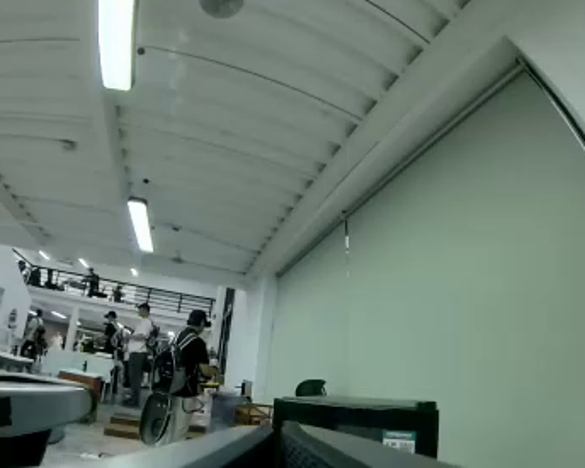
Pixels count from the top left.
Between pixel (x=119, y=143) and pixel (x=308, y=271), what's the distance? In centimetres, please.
roughly 224.1 centimetres
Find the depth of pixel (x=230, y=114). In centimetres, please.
roughly 197.7 centimetres
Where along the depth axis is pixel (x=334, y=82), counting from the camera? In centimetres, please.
roughly 171.9 centimetres
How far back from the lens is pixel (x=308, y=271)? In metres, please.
roughly 2.784 metres
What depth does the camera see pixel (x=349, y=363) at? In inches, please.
roughly 66.8 inches
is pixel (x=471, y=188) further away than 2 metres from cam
no
